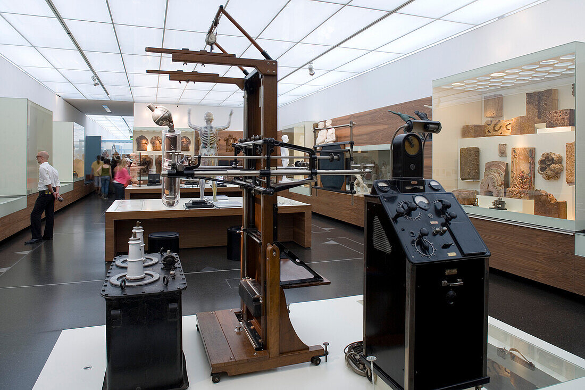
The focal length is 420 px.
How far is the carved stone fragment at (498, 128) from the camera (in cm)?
481.2
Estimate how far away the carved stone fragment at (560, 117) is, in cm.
405.7
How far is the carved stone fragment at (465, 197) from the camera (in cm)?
518.8
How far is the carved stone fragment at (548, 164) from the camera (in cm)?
418.4
